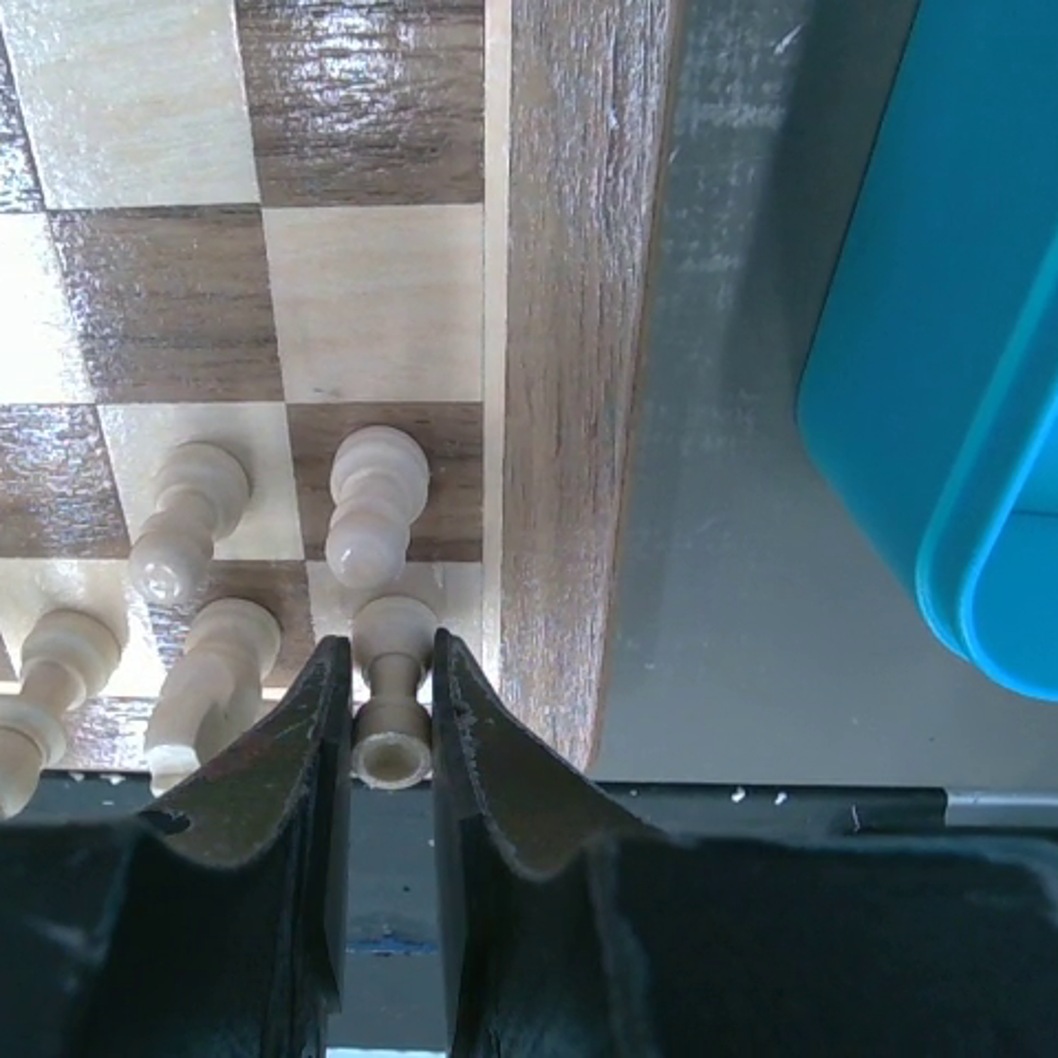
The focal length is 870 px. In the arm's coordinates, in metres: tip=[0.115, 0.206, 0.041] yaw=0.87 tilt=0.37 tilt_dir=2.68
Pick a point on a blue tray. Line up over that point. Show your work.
Blue tray: pixel (962, 397)
Where the gripper would land: (399, 653)
Offset right in the picture: about 0.071 m
Offset up in the picture: about 0.056 m
Picture right, in the arm's axes = (cos(yaw), sin(yaw)) = (cos(0.87), sin(0.87)) = (0.645, 0.764)
Picture up, in the arm's axes = (-sin(yaw), cos(yaw)) = (-0.764, 0.645)
Move = offset right * picture right + offset up * picture up = 0.071 * (0.645, 0.764) + 0.056 * (-0.764, 0.645) = (0.003, 0.090) m
New position = tip + move = (0.115, 0.206) + (0.003, 0.090) = (0.118, 0.296) m
Length of the move = sqrt(0.003^2 + 0.090^2) = 0.090 m
Lined up before the move (within 0.02 m)? 0.090 >= 0.02, so no
